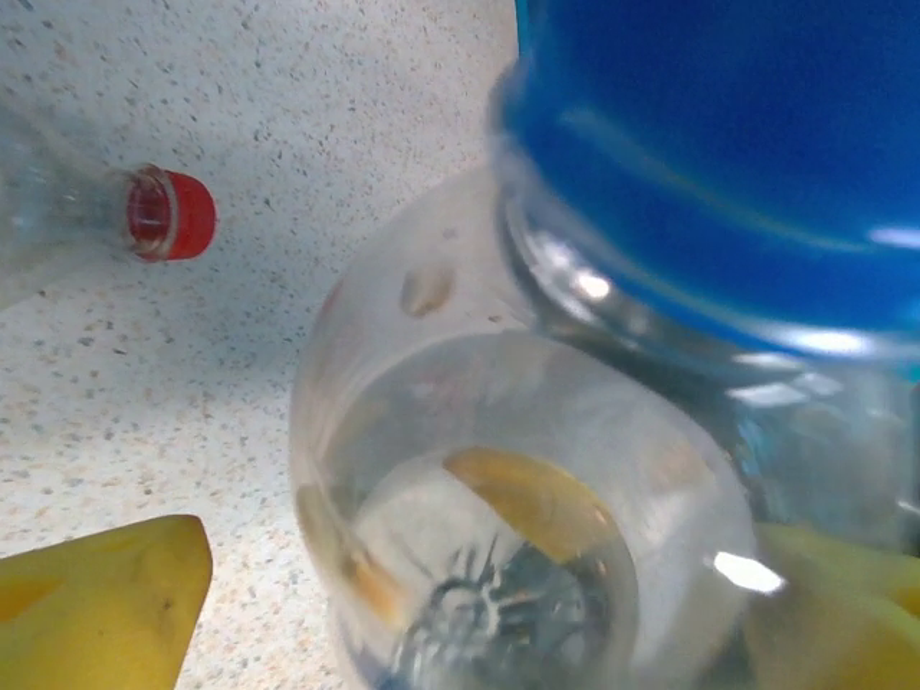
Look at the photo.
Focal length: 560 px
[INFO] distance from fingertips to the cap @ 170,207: 0.149 m
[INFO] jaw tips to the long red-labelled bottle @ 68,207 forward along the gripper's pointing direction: 0.123 m
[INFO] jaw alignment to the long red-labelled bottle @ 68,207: 0.140 m left, 0.028 m up
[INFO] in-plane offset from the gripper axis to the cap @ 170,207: 0.096 m left, 0.031 m up
